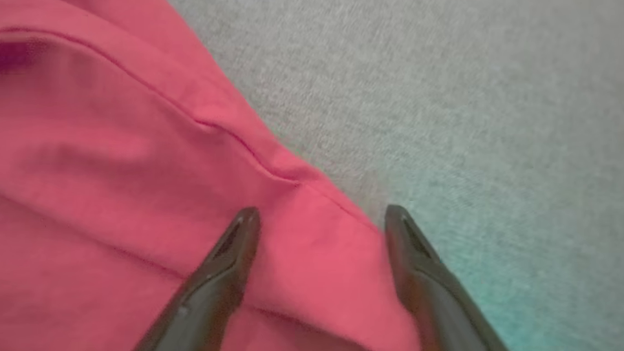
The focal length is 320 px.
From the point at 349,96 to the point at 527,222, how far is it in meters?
0.08

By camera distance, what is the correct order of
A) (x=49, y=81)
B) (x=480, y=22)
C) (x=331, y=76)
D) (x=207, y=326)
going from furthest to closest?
1. (x=480, y=22)
2. (x=331, y=76)
3. (x=49, y=81)
4. (x=207, y=326)

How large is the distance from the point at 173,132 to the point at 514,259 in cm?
11.5

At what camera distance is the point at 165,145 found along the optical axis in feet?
0.31

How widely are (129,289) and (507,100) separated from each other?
0.491 feet

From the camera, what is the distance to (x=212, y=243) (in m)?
0.09

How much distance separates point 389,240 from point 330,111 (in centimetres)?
5.3

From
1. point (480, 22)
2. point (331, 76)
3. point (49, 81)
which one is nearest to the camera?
point (49, 81)

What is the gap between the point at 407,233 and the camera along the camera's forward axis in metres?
0.09

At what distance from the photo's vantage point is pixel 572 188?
4.48 inches

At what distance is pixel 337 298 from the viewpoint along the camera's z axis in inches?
3.35

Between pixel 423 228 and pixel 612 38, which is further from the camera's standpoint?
pixel 612 38

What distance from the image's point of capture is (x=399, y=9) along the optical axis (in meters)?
0.15

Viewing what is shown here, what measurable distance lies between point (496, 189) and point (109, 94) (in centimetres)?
13.0

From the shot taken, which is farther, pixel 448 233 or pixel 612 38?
pixel 612 38

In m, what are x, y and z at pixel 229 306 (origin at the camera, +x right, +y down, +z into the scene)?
(-0.021, 0.033, 0.078)

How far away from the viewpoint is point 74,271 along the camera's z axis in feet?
0.28

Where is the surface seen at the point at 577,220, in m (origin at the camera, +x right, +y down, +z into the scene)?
(0.094, 0.016, 0.109)

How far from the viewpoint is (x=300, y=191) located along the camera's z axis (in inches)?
3.94

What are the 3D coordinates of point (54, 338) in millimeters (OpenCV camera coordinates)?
(-66, 42, 77)

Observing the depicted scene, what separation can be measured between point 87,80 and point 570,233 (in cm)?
16.5

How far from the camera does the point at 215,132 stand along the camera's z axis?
97mm

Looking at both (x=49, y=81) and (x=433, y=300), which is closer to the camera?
(x=433, y=300)
